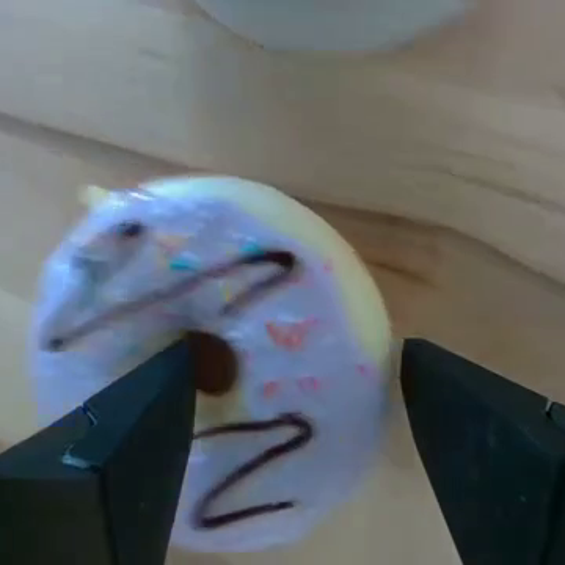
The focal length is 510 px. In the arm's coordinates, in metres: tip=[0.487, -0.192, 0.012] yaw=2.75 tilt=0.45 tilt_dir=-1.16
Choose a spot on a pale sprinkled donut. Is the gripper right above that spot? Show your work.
Pale sprinkled donut: at (209, 353)
Where the gripper would land: (309, 368)
Gap right in the picture ~ -0.020 m
Gap up in the picture ~ 0.004 m
Picture right, in the arm's axes = (cos(yaw), sin(yaw)) = (cos(2.75), sin(2.75)) = (-0.924, 0.382)
Picture up, in the arm's axes = (-sin(yaw), cos(yaw)) = (-0.382, -0.924)
Move = gap right * picture right + gap up * picture up = -0.020 * (-0.924, 0.382) + 0.004 * (-0.382, -0.924) = (0.017, -0.011) m
New position = tip + move = (0.487, -0.192) + (0.017, -0.011) = (0.504, -0.203) m
Distance to move = sqrt(0.017**2 + (-0.011)**2) = 0.02025 m
Lined up (within 0.02 m)? 0.02025 >= 0.02, so no
